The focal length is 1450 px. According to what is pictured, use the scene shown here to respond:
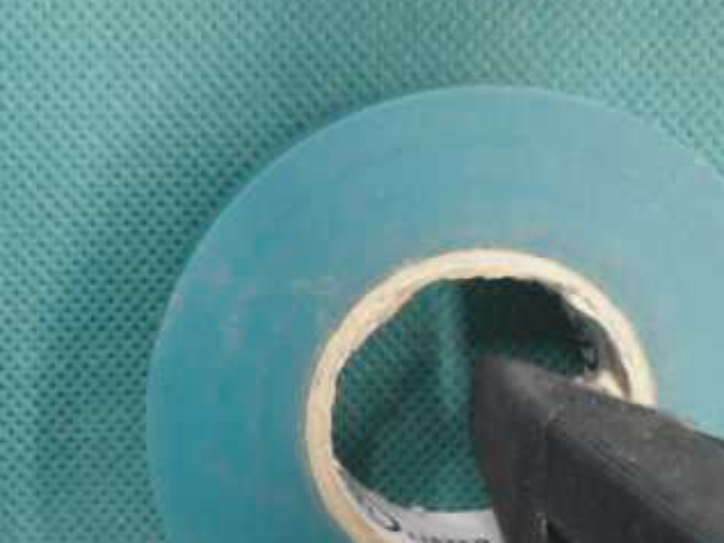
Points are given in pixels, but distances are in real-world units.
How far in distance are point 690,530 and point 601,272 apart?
4.7 cm

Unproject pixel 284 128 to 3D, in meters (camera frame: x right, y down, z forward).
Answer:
(-0.009, -0.016, 0.166)

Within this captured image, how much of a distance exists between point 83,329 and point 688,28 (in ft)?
0.251

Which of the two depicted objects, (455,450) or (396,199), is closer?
(396,199)

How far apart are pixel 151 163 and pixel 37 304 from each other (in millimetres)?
21

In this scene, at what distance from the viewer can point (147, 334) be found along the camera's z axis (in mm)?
168

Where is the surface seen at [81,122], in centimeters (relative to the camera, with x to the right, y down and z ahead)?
(-3.2, -1.7, 16.4)

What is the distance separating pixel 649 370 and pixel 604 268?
0.012 meters

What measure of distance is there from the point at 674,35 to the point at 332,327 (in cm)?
5.2

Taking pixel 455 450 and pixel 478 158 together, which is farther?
pixel 455 450

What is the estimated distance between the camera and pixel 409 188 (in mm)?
151

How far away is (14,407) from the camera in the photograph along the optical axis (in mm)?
168

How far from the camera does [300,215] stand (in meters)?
0.151

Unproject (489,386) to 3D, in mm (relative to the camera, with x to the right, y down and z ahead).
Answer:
(14, 13, 160)

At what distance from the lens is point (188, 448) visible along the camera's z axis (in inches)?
6.03

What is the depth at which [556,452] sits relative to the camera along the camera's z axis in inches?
5.50

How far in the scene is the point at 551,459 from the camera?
140 mm

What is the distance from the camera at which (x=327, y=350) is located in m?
0.153

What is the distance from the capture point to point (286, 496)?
155 mm
